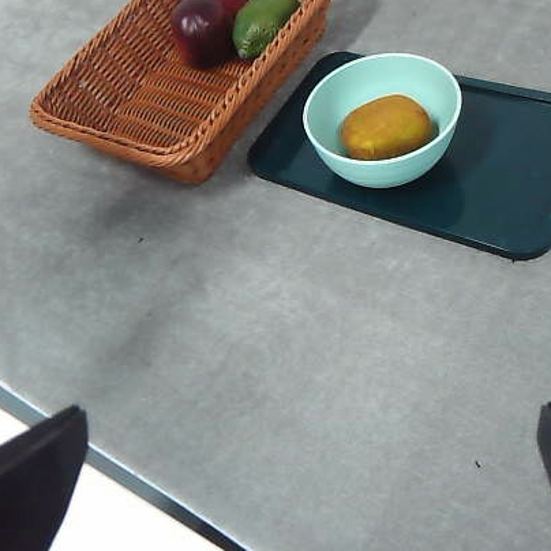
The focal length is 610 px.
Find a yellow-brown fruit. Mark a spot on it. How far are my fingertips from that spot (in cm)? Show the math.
Where the fingertips would meet: at (317, 424), depth ~ 12.3 cm
Yellow-brown fruit: at (385, 128), depth ~ 46.7 cm
Ahead = object depth - fingertip depth = 46.7 - 12.3 = 34.4 cm
Right of the fingertips ~ 5.4 cm
Down from the fingertips ~ -14.2 cm
Straight-line distance = sqrt(ahead**2 + right**2 + down**2) = sqrt(34.4**2 + 5.4**2 + (-14.2)**2) = 37.6 cm
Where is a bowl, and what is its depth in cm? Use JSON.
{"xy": [329, 128], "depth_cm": 49.6}
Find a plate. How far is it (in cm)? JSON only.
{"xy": [533, 157], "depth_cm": 48.2}
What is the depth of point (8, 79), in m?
0.689
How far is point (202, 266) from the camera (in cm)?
48.9
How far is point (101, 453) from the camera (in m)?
0.418
